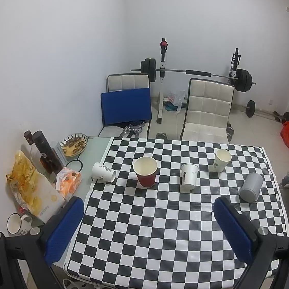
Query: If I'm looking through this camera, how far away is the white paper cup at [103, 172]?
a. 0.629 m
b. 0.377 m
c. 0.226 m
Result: a. 0.629 m
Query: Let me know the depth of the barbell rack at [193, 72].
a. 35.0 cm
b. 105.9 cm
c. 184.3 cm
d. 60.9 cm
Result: c. 184.3 cm
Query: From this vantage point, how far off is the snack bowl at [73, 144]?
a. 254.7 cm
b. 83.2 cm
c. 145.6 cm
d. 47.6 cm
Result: b. 83.2 cm
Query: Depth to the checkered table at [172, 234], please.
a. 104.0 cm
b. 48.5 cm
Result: b. 48.5 cm
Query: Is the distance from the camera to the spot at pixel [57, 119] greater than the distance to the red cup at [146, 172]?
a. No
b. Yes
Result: b. Yes
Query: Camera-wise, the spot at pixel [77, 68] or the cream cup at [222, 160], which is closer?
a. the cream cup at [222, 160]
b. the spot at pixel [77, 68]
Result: a. the cream cup at [222, 160]
